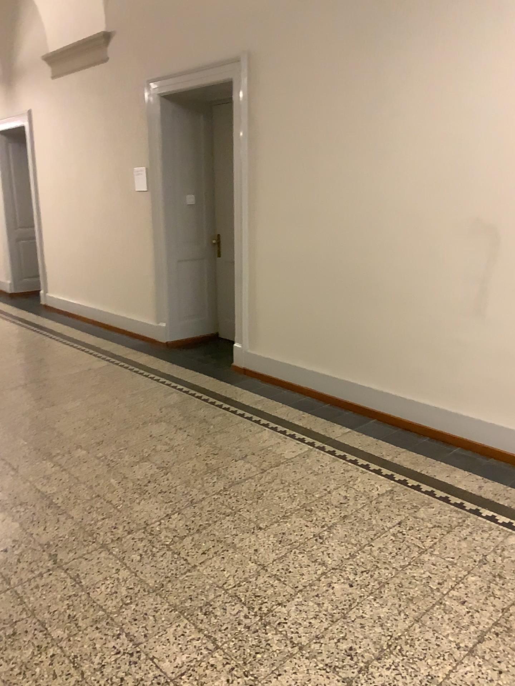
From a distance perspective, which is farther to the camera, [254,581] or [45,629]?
[254,581]

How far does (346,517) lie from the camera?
2.73 metres

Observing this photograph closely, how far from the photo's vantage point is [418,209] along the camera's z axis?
137 inches

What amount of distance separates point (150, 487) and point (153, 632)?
1.04m

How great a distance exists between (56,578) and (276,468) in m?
1.33

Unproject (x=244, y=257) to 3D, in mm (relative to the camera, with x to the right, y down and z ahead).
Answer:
(-101, -641, 4648)

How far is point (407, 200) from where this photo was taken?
11.5ft

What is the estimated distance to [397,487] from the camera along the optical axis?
9.83 ft

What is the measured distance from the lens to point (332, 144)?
386 centimetres

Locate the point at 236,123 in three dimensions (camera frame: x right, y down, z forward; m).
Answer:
(-0.16, -1.67, 4.47)

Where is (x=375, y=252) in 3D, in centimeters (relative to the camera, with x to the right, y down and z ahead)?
(79, -55, 375)

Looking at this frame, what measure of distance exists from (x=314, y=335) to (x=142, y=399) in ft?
4.53

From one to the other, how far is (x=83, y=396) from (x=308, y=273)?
1.94 m

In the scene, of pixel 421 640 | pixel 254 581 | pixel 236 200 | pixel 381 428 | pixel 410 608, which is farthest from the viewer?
pixel 236 200

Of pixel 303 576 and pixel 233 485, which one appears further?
pixel 233 485

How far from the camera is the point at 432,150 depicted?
11.0 ft

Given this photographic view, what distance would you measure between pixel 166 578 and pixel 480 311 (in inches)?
88.4

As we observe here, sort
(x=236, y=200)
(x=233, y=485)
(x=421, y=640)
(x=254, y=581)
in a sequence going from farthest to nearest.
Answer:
(x=236, y=200), (x=233, y=485), (x=254, y=581), (x=421, y=640)

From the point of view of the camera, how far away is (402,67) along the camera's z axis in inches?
134

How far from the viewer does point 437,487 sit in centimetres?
298

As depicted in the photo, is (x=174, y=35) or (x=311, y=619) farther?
(x=174, y=35)

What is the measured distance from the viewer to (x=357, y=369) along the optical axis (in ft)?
13.3

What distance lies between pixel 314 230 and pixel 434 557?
7.96ft
